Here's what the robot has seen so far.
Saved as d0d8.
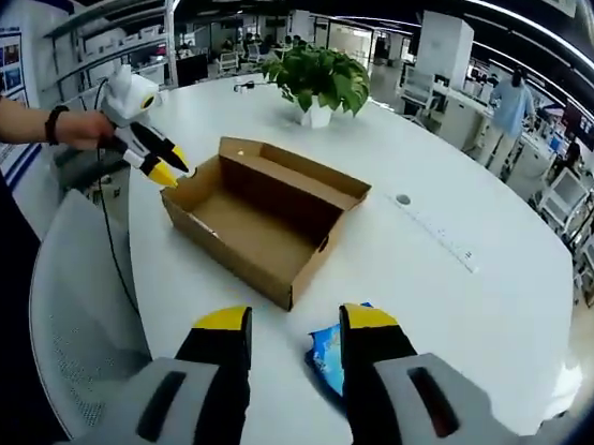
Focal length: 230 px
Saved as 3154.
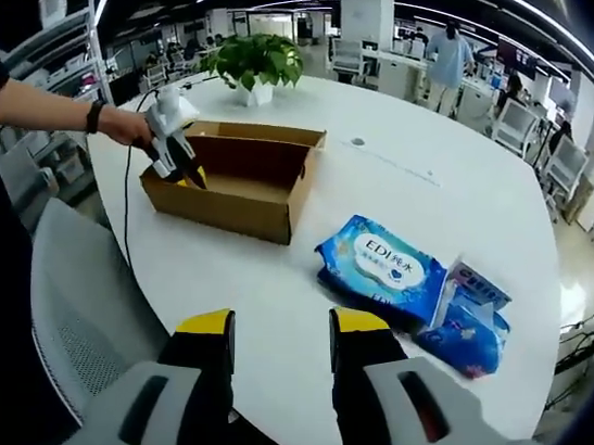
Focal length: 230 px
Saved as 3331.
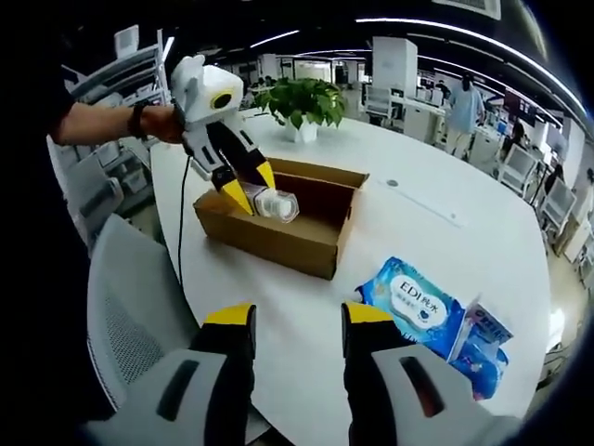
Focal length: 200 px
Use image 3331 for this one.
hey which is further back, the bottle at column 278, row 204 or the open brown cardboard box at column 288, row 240 open brown cardboard box
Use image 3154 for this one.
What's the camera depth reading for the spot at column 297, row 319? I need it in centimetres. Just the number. 27.6
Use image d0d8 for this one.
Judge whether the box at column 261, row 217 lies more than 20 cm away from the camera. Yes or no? yes
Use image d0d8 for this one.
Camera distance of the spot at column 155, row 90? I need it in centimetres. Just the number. 24.0
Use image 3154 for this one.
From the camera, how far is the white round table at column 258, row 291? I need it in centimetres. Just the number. 30.3
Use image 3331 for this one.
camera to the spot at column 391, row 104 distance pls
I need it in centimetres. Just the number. 252.3
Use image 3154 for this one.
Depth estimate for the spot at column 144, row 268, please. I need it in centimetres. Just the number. 31.7
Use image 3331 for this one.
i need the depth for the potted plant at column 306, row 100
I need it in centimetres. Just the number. 64.0
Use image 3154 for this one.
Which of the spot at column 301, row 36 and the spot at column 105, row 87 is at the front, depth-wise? spot at column 105, row 87
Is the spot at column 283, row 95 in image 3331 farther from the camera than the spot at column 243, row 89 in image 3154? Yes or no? no
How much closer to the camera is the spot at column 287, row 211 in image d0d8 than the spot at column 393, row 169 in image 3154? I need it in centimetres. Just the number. 7.3
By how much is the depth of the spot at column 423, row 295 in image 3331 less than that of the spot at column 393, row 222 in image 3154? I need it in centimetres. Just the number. 14.8
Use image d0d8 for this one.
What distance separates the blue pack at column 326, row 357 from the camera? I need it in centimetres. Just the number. 23.6
